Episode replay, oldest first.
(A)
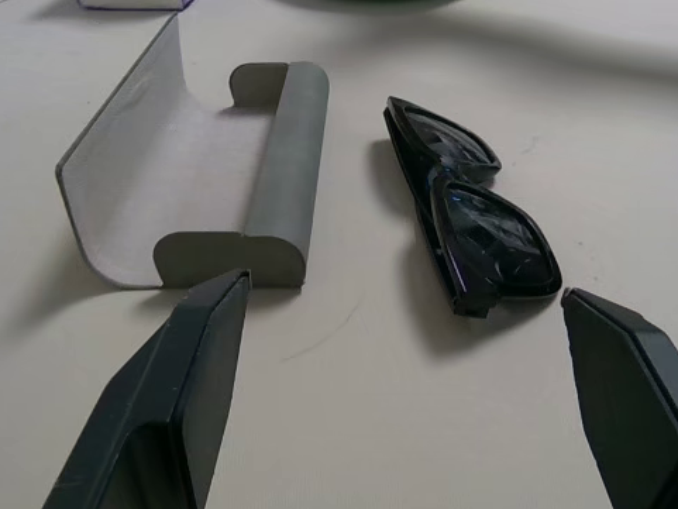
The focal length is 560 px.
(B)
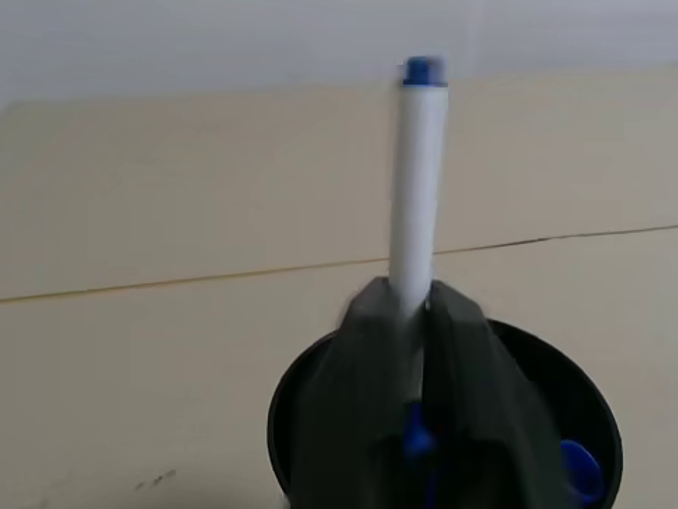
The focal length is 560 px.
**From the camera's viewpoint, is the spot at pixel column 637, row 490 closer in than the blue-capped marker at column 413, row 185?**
Nope.

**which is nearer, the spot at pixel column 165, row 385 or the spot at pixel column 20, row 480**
spot at pixel column 20, row 480

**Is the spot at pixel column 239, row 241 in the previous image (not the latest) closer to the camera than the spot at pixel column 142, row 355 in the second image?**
Yep.

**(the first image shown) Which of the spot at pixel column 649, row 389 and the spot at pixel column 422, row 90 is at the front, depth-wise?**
spot at pixel column 649, row 389

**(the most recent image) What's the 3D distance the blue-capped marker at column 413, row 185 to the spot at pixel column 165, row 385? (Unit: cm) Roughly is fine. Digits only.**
24

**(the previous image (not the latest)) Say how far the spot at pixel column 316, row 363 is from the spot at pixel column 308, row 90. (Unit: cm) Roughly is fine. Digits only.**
16

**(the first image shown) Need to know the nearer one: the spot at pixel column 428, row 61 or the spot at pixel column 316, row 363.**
spot at pixel column 316, row 363

